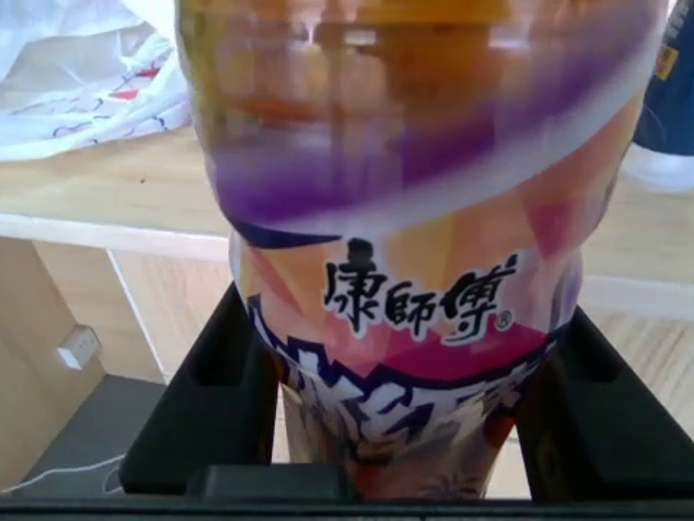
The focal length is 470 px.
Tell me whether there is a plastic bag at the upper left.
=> Yes, there is.
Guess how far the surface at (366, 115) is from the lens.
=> 5.5 cm
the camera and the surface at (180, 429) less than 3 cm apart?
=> no
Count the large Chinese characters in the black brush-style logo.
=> There are three large characters in the logo.
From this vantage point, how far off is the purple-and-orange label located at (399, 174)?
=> 5.8 cm
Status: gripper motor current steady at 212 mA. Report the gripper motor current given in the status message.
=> The gripper motor current is 212 mA.
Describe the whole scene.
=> A bottle with a colorful printed label fills the middle of the view, with black gripper jaws on either side of its lower part. Behind it is a light wooden surface with a crumpled white plastic bag at the left and part of a dark blue object at the right. Below that surface are wooden panels, a small white box-shaped fitting and a thin pale cable.
